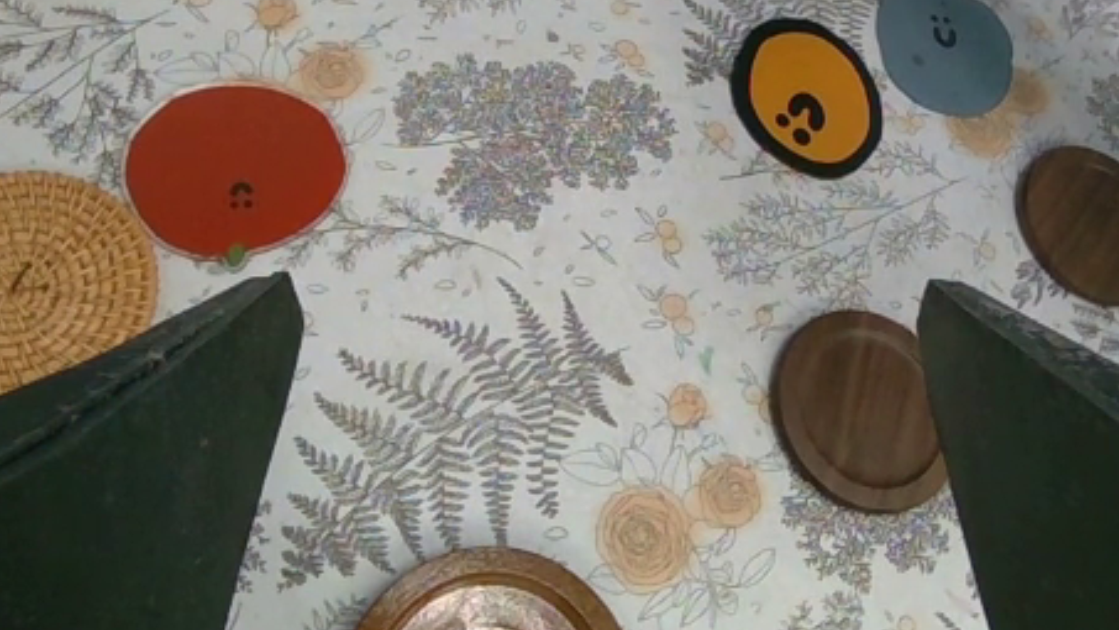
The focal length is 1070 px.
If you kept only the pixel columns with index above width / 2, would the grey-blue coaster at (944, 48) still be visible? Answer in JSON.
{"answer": "yes"}
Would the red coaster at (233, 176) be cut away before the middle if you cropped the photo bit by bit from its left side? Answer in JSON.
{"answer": "yes"}
